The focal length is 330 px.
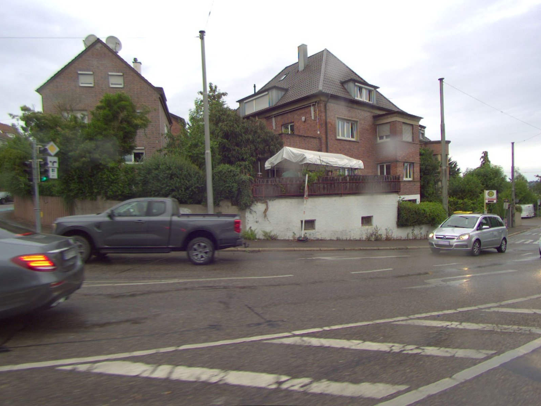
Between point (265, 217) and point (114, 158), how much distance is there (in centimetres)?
756

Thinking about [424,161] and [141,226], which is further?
[424,161]

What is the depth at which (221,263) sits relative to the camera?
9642 mm

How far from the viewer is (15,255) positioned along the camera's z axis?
12.5 ft

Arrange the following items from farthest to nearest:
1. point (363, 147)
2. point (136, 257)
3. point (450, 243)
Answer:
point (363, 147), point (450, 243), point (136, 257)

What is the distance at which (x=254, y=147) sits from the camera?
61.8ft

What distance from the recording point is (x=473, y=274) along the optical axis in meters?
8.54

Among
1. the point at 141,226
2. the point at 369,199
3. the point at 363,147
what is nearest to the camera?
the point at 141,226

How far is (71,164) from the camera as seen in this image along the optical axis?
49.7 feet

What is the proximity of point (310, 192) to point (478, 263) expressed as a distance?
7.46 metres

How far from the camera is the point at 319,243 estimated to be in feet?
50.0

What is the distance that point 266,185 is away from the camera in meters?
15.5

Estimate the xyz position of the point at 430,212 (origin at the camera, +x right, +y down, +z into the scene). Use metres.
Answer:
(9.30, 0.56, 19.32)

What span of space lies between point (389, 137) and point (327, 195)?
11032mm

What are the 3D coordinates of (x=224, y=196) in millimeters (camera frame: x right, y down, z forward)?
(-2111, -303, 15256)

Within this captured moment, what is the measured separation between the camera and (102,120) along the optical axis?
15508mm

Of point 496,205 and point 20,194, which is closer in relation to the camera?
point 20,194

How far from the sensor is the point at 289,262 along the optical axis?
15.8 meters

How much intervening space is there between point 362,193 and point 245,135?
717 cm

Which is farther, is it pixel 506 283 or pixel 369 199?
pixel 369 199

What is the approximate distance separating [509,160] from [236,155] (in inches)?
1447

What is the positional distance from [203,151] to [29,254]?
548 inches

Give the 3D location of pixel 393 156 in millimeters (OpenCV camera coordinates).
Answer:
(8987, -3253, 24350)
